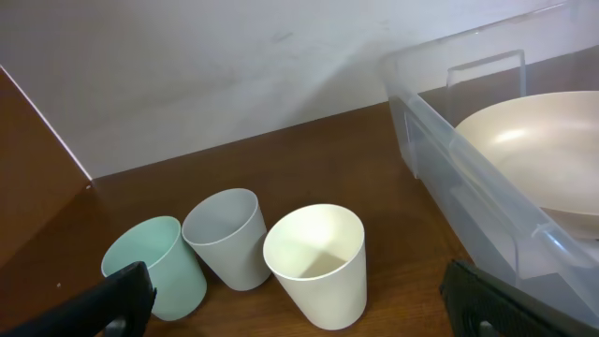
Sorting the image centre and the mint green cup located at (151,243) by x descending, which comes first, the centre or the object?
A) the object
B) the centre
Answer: B
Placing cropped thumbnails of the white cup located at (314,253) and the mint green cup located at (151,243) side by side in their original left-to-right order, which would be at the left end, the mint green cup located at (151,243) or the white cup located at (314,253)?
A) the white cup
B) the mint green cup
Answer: B
